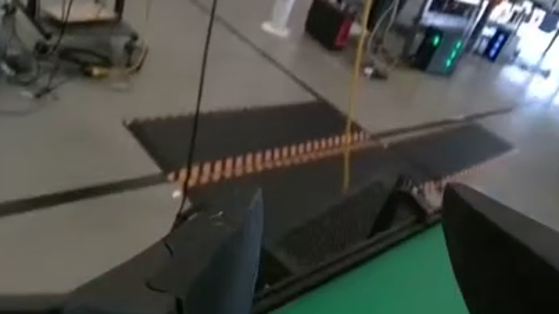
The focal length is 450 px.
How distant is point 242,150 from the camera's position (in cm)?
235.9

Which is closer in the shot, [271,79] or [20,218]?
[20,218]

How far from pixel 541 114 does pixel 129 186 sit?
454.3cm

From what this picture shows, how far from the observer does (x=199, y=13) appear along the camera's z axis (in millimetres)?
3970

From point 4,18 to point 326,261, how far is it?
8.929 ft

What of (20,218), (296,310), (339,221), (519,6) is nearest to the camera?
(296,310)

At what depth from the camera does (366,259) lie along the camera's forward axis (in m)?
0.604

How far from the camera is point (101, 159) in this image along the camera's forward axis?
1.977 m

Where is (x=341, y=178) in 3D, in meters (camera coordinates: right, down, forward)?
(0.338, 0.114, 2.403)

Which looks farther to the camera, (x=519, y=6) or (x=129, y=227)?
(x=519, y=6)

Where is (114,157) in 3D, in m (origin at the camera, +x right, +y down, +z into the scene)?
(-0.715, 0.001, 2.011)

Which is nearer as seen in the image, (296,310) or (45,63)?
(296,310)

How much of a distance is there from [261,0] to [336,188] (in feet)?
10.606

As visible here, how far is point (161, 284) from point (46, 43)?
2831 mm

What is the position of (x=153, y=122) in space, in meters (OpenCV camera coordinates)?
(-0.637, -0.175, 2.328)

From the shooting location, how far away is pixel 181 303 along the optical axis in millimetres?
61

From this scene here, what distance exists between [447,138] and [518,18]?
2.451 meters

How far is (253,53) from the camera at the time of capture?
11.784ft

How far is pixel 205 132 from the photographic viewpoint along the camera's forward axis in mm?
2399

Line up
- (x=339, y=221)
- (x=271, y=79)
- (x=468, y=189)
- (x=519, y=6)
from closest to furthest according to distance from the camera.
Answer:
(x=468, y=189), (x=339, y=221), (x=271, y=79), (x=519, y=6)

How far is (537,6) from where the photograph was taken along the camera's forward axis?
464.0cm

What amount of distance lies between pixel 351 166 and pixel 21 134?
1.618 m

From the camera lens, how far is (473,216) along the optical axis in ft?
0.285
